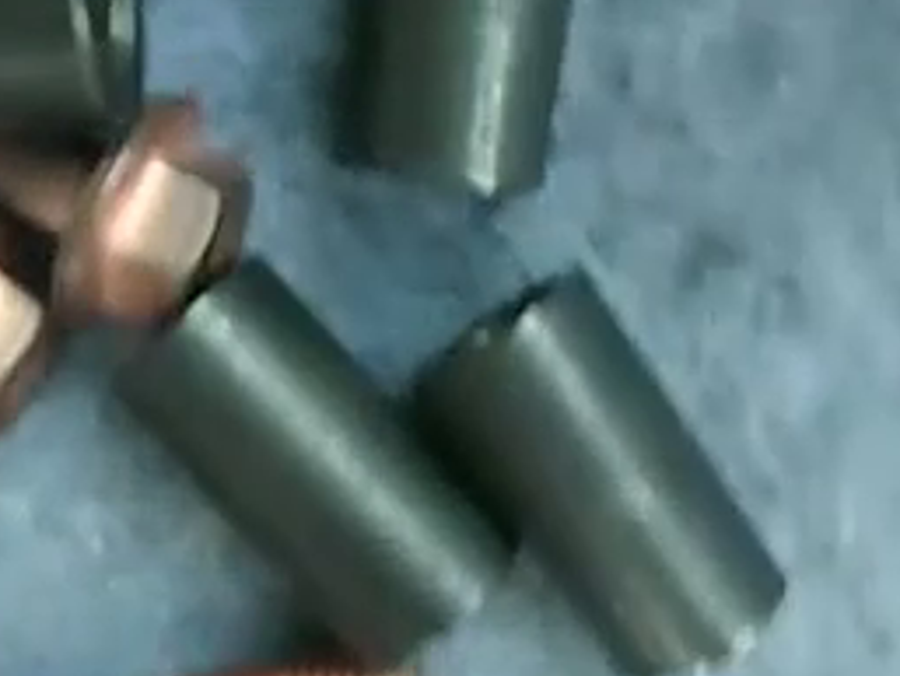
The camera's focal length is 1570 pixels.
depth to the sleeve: 5.1 inches
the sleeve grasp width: 0.7 inches
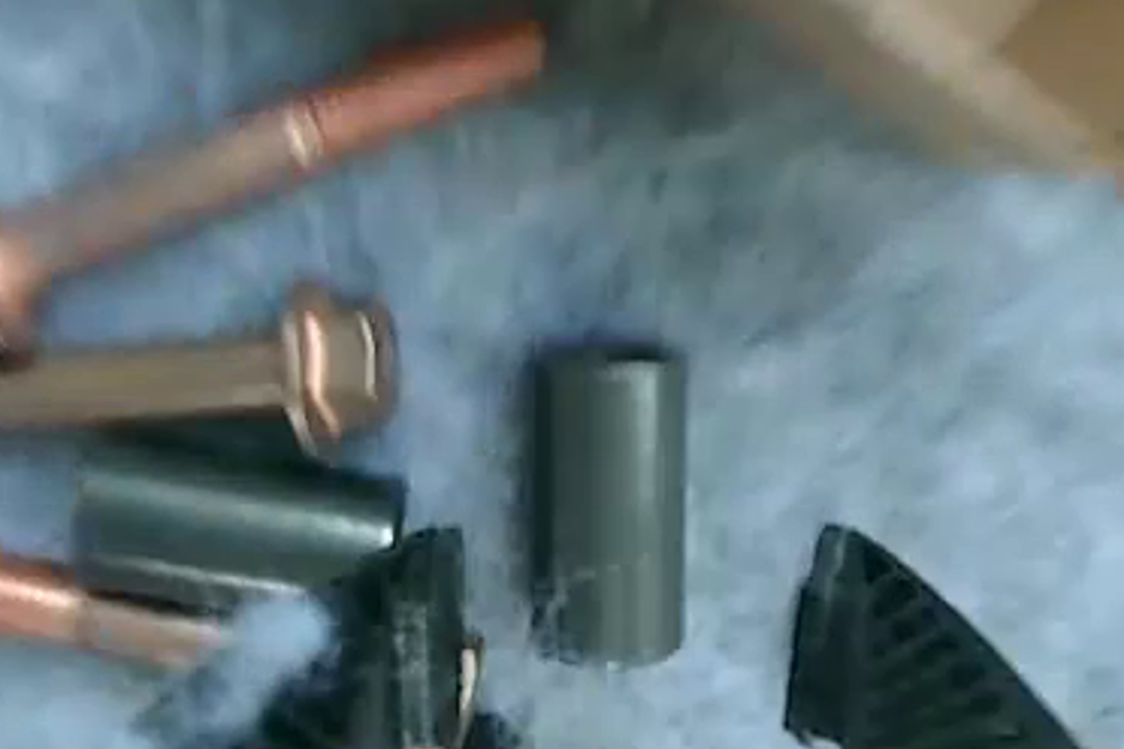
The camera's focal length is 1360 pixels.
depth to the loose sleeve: 5.7 inches
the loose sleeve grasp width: 0.7 inches
